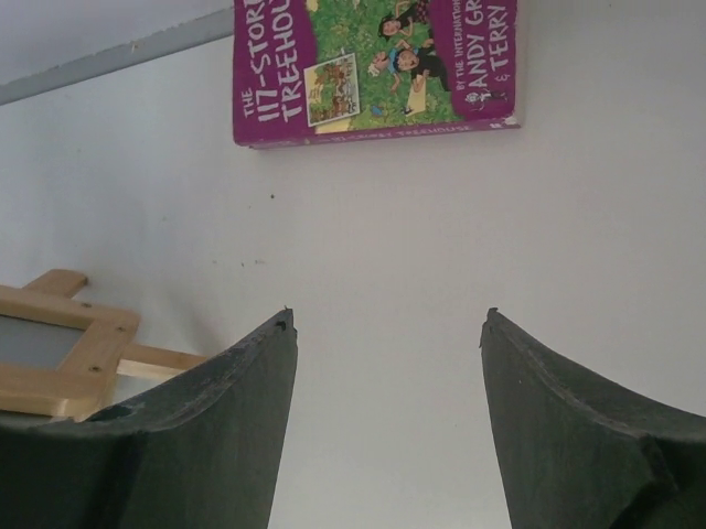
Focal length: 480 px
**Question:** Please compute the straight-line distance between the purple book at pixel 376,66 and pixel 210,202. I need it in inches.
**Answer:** About 6.9 in.

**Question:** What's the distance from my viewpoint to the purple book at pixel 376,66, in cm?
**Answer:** About 28.4 cm.

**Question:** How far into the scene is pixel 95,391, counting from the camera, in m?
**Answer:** About 0.291 m.

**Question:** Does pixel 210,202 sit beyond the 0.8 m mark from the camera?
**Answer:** No.

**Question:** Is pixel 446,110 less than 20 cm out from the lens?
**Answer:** No.

